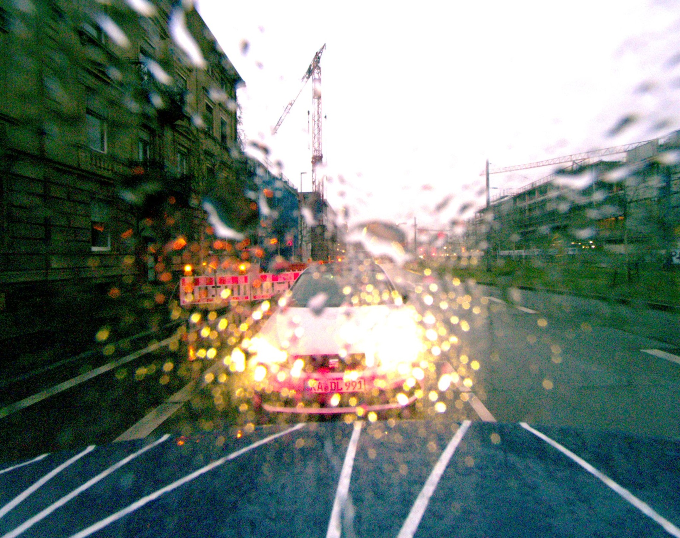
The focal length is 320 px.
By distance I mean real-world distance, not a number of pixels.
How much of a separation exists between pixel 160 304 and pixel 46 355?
14.3 ft

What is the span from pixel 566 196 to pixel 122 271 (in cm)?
8137

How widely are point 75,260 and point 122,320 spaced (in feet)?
12.1

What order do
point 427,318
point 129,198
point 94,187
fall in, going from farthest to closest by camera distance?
point 129,198 > point 94,187 > point 427,318

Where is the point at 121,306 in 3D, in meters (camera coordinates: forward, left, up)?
(11.08, 7.09, -1.20)

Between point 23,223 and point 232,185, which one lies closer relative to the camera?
point 23,223

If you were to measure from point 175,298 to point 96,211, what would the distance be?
4660mm

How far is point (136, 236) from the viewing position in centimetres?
1495

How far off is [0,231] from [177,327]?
4.97m

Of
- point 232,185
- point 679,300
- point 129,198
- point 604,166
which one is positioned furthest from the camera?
point 604,166

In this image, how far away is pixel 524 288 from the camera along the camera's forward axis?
12191 mm

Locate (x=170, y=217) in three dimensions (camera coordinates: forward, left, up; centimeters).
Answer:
(1600, 810, 253)

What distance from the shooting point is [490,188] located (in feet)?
86.6

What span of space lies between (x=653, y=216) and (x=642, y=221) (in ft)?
8.02

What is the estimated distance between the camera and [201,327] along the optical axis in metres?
10.7

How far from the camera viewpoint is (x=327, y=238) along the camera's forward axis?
36169 mm

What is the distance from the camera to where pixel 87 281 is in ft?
37.4

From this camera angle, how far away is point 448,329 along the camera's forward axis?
270 inches

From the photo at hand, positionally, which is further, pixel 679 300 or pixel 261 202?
pixel 261 202

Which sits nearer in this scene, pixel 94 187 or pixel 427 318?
pixel 427 318

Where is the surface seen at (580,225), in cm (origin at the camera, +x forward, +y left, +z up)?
(6548, -5234, 942)

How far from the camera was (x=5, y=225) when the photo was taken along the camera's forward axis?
29.9ft

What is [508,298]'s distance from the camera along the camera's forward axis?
10.8m
